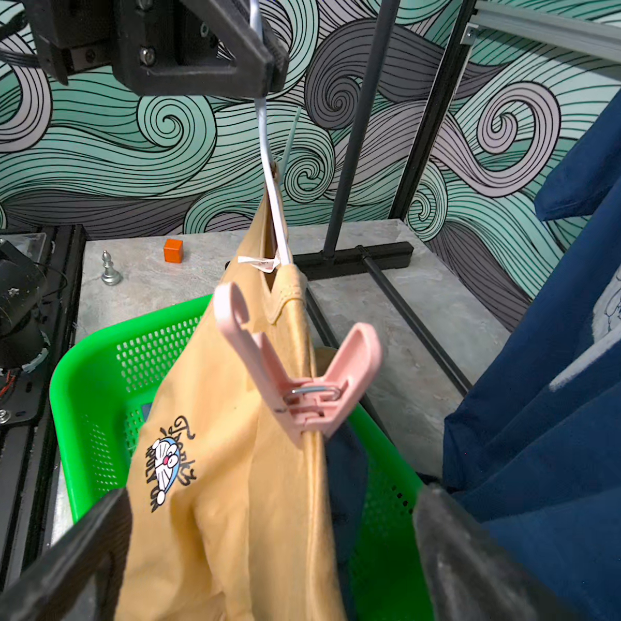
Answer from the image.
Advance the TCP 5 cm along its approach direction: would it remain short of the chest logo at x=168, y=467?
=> yes
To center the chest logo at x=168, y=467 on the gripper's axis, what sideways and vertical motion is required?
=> 0.069 m left and 0.110 m down
